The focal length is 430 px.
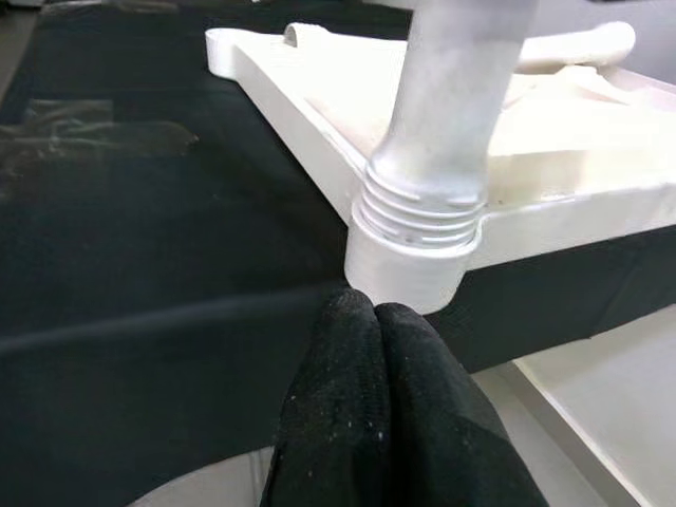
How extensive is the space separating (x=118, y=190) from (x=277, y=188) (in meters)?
0.090

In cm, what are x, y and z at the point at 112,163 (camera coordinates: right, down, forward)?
(-13.9, -5.5, 26.5)

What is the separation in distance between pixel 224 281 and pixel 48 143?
0.563 ft

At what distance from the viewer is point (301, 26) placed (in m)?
0.402

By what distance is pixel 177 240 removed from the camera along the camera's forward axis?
0.715ft

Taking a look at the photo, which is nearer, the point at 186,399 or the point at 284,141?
the point at 186,399

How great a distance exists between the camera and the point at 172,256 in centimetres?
20.8

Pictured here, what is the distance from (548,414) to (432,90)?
0.978 m

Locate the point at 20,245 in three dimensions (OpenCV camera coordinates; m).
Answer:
(-0.149, -0.003, 0.201)

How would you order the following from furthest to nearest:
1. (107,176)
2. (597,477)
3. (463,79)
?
1. (597,477)
2. (107,176)
3. (463,79)

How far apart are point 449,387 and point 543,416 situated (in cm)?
102.8

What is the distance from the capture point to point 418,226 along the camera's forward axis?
16.8 centimetres

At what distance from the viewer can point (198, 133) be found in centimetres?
31.2

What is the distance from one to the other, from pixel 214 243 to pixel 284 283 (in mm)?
44

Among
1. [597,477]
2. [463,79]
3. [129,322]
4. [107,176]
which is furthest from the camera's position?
[597,477]

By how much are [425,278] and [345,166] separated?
0.261ft

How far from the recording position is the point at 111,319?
0.582 feet

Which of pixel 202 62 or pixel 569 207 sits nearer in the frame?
pixel 569 207

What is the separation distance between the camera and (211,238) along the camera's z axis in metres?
0.223

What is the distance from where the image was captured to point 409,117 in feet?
0.492

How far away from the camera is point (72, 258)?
0.198 m

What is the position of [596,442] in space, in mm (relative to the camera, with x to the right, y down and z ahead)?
(512, 378, 855)

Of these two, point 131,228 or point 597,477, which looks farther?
point 597,477
